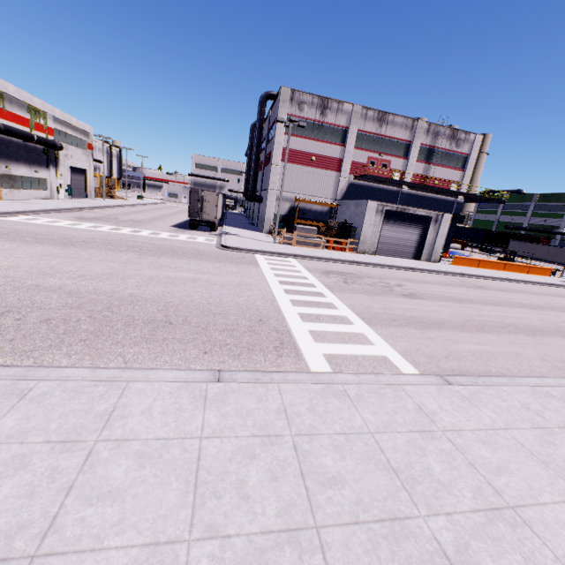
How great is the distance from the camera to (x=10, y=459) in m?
3.25

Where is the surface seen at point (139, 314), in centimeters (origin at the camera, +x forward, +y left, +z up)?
(798, 403, -91)

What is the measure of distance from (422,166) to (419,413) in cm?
3608

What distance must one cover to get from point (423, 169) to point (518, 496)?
122 ft

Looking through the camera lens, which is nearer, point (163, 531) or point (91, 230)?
point (163, 531)

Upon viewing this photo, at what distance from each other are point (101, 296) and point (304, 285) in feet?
27.2

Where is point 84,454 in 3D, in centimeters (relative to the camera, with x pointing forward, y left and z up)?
(344, 241, -209)

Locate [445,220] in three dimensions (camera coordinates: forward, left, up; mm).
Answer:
(27359, -15774, 6028)

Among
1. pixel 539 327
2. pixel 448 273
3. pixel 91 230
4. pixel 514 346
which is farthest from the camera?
pixel 448 273

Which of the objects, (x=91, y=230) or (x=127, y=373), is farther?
(x=91, y=230)

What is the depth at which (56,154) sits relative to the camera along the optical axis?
36.2m

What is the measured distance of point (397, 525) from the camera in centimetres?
316

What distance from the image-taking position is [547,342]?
35.1 feet

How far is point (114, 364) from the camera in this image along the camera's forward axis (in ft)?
18.5

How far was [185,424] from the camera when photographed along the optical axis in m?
4.11

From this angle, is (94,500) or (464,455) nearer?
(94,500)

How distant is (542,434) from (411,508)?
3510 mm

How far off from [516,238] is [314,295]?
262ft

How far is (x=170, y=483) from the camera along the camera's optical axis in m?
3.25

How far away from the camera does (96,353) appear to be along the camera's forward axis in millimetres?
5910

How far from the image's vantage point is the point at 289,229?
1304 inches

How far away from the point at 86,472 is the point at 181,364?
2.79 m

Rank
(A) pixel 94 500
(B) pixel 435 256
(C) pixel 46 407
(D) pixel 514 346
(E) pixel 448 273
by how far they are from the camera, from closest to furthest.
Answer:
(A) pixel 94 500
(C) pixel 46 407
(D) pixel 514 346
(E) pixel 448 273
(B) pixel 435 256
